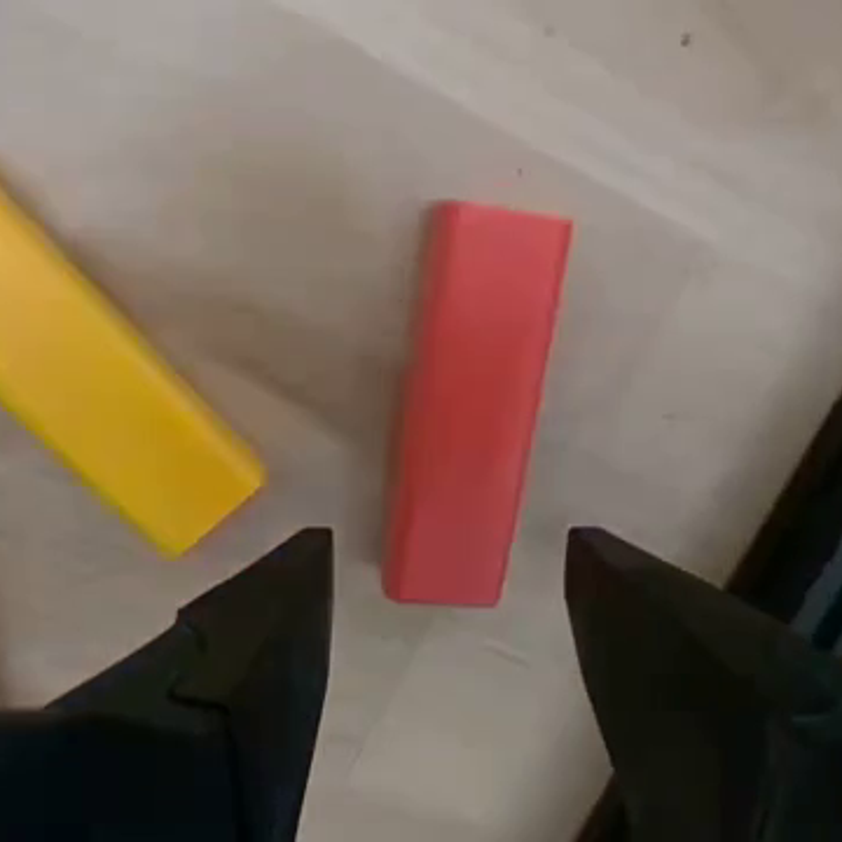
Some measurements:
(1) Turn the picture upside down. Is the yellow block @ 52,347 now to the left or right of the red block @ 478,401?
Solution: Right.
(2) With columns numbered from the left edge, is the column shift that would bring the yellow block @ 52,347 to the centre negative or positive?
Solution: Positive.
